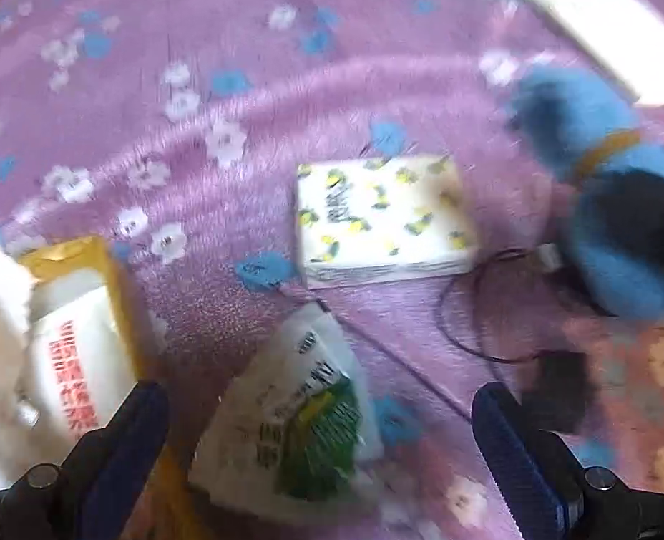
Find a lemon-print tissue pack. Give the pixel, then the depth in centimeters. Answer in JSON.

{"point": [381, 218], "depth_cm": 17.8}

